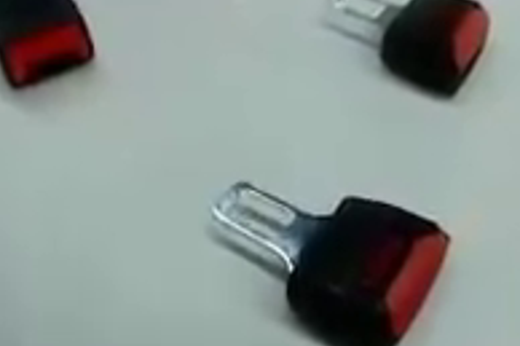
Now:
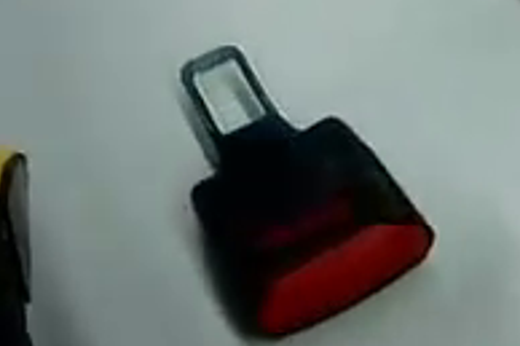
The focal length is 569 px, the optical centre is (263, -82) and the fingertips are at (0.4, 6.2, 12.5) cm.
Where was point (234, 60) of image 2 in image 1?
[246, 188]
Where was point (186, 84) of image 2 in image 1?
[218, 217]
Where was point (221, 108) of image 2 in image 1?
[266, 215]
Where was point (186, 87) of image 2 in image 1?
[218, 219]
